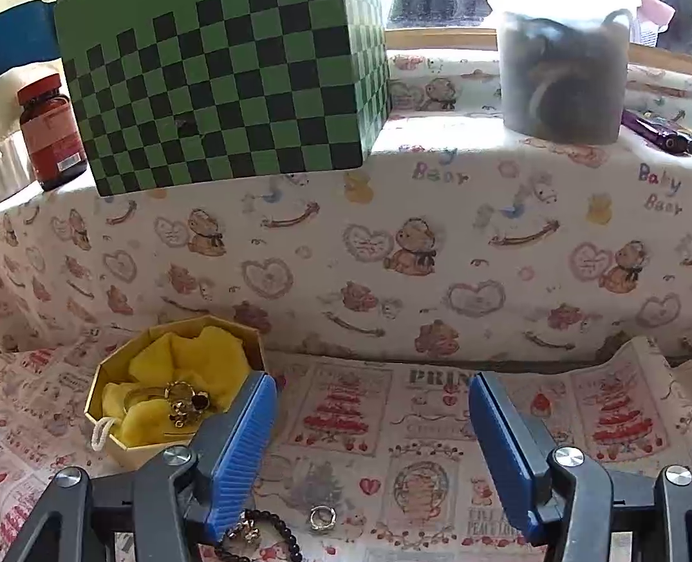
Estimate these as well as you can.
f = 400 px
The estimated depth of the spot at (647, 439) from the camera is 0.164 m.
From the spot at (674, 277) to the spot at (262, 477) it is 0.280 m.
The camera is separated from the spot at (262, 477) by 0.199 m.
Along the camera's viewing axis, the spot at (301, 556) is 0.156 m out.
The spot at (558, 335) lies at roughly 0.233 m from the camera.
